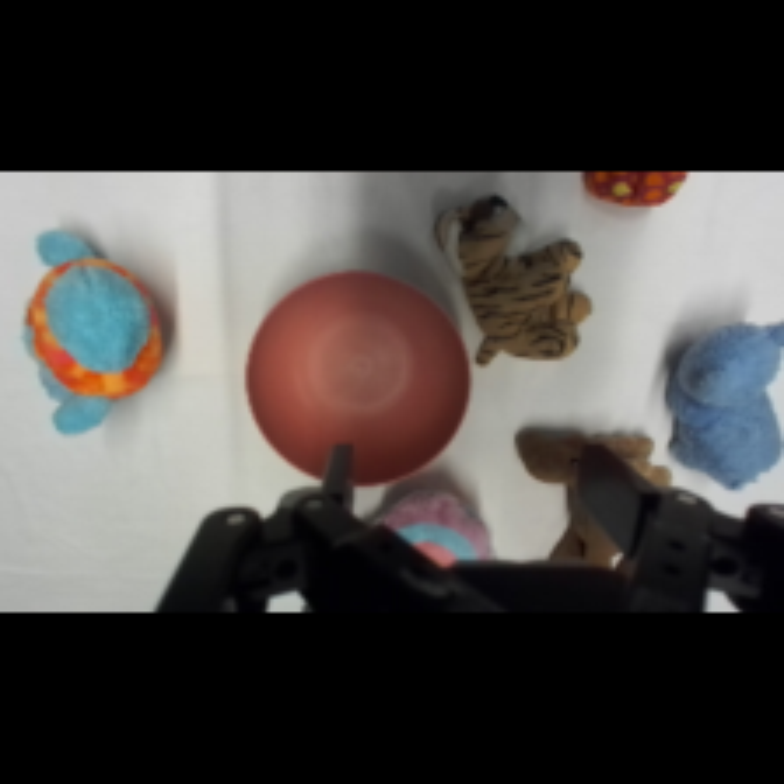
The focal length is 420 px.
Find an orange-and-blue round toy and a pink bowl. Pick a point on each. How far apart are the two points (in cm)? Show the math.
Orange-and-blue round toy: at (92, 327), depth ≈ 28.6 cm
Pink bowl: at (365, 362), depth ≈ 38.6 cm
Difference across the image ≈ 17.9 cm
Depth difference = 38.6 - 28.6 = 10.0 cm
Distance = sqrt(difference across the image^2 + depth difference^2) = sqrt(17.9^2 + 10.0^2) = 20.5 cm
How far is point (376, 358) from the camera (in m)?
0.385
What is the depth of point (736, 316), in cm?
38.1
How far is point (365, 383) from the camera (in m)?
0.392
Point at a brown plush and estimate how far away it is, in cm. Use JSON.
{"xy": [547, 460], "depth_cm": 38.7}
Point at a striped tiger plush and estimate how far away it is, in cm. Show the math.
Position in the image: (523, 306)
Edges: (467, 296), (580, 260)
Size in pixels = sqrt((580 - 467)^2 + (296 - 260)^2) = 119 px
Actual size ≈ 8.9 cm
Distance = focal length * actual size / size in pixels = 420 * 8.9 / 119 = 31.4 cm
